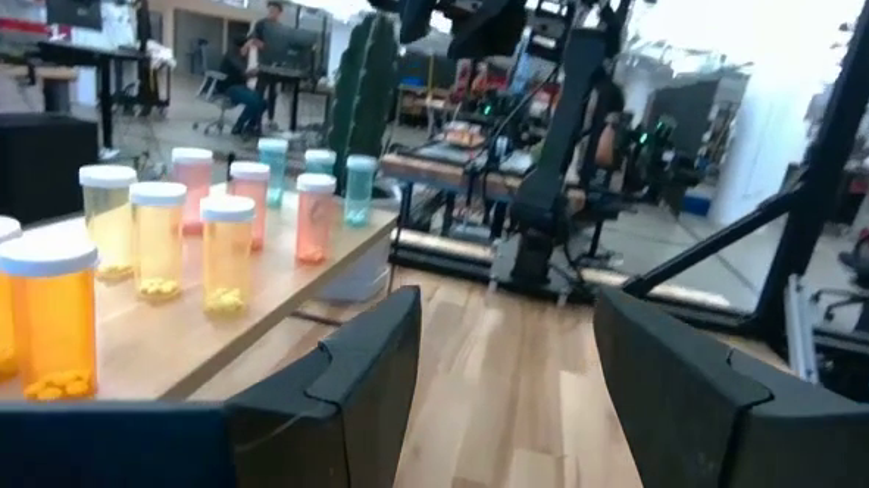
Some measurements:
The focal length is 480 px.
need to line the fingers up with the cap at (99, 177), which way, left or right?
Left, I think.
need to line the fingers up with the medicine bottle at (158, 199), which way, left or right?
Left, I think.
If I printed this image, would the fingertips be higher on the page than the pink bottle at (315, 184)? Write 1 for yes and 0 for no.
0.
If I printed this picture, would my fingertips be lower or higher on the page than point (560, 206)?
The fingertips are lower in the picture.
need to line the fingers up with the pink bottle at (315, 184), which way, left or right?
Left, I think.
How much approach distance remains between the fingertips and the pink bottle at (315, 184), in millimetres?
226 millimetres more.
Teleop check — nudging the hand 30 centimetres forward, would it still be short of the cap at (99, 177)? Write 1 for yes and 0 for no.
0
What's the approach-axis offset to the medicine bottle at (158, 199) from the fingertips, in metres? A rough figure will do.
0.14 metres along the approach axis.
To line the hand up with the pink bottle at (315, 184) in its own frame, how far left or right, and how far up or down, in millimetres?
You'd move 121 millimetres to the left and 30 millimetres down.
